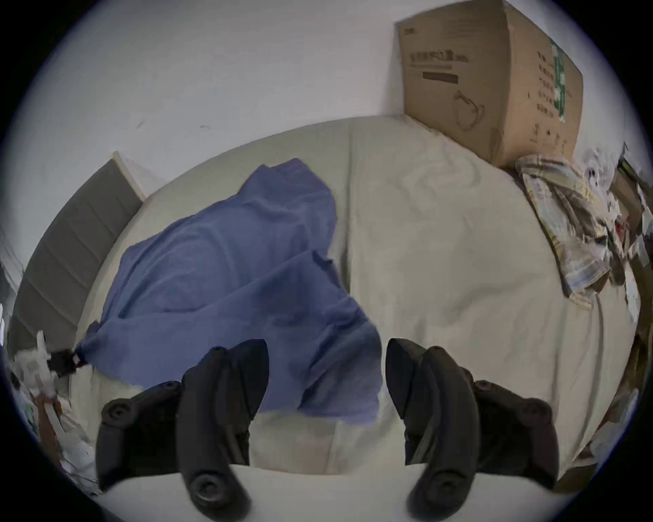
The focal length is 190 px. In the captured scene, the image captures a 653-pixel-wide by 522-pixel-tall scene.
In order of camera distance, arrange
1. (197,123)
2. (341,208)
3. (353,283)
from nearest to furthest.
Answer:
1. (353,283)
2. (341,208)
3. (197,123)

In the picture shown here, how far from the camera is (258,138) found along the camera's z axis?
28.92 inches

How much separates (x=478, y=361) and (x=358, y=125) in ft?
2.486

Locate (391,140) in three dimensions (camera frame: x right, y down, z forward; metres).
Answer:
(0.180, -0.333, 0.446)

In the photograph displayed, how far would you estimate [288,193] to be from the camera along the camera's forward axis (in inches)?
12.92

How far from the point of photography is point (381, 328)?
0.172 metres

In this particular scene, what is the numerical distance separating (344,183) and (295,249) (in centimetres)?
17.0

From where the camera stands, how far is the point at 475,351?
13.3 centimetres

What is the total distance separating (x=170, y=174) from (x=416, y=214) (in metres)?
1.153

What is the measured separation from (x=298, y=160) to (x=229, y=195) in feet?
0.604

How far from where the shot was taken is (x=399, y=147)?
0.410m

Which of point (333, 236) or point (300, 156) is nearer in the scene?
point (333, 236)

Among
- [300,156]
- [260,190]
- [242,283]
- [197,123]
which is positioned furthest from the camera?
[197,123]

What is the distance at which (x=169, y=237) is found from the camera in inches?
13.03

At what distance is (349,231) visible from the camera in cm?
25.0

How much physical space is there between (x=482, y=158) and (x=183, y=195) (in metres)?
0.901

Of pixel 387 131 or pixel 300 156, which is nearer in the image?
pixel 300 156

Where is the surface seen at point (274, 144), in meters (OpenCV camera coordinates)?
(-0.185, -0.419, 0.594)

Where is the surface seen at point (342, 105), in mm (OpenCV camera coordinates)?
(70, -688, 670)

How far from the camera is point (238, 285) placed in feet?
0.811

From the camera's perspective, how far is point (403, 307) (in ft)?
0.582

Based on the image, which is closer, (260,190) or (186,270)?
(186,270)

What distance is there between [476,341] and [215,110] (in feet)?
3.520
